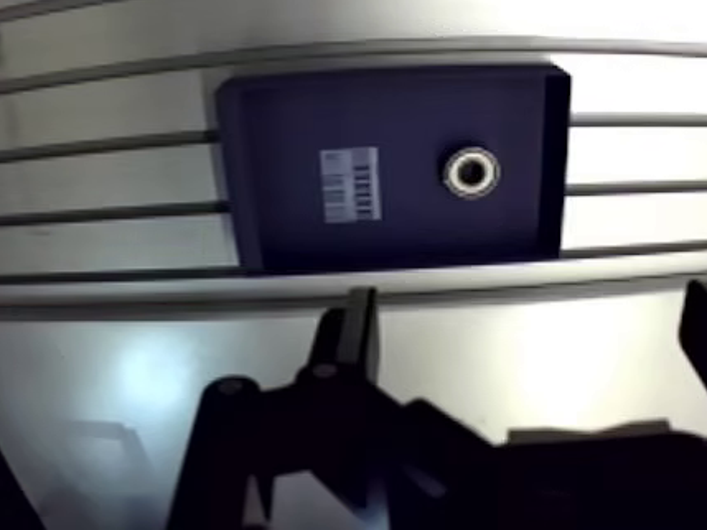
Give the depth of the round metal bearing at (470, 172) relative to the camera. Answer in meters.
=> 0.40 m.
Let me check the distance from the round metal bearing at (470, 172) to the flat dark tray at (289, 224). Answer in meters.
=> 0.12 m.
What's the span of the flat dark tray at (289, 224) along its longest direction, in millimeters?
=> 210 mm.
